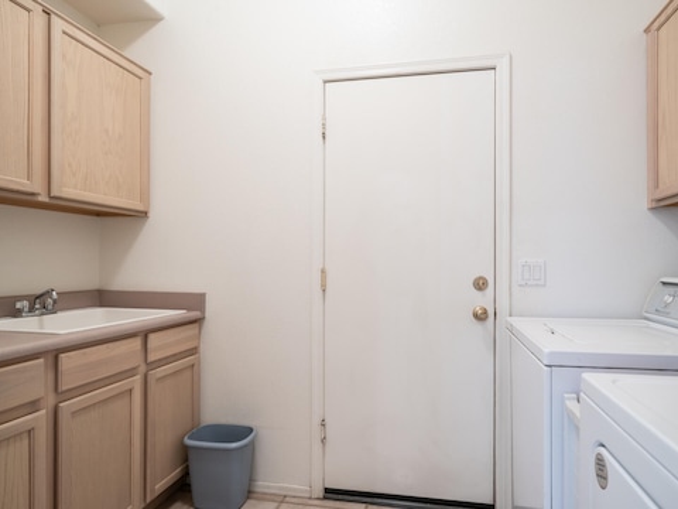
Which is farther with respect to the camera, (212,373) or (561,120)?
(212,373)

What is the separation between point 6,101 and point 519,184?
2065 mm

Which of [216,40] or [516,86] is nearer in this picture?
[516,86]

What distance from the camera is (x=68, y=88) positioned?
1.69 m

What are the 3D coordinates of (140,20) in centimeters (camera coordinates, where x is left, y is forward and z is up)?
(107, 215, 127)

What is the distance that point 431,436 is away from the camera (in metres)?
1.82

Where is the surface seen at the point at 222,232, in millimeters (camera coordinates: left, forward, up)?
(608, 2070, 115)

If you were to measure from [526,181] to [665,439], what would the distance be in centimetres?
142

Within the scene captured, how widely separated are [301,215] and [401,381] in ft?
3.10

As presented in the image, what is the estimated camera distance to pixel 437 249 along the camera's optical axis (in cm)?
183

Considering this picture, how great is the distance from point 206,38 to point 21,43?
33.0 inches

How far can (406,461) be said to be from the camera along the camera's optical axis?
6.06 ft

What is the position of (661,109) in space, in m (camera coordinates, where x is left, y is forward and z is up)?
(-1.30, 1.53, 0.58)

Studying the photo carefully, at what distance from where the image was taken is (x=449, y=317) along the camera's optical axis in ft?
5.95

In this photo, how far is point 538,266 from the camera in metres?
1.74

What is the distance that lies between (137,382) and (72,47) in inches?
57.3

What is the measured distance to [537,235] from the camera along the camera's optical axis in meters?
1.74

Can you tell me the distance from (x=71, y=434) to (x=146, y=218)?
1135 mm

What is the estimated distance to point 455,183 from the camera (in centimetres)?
181

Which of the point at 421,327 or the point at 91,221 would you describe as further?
the point at 91,221

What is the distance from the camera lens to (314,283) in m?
1.95
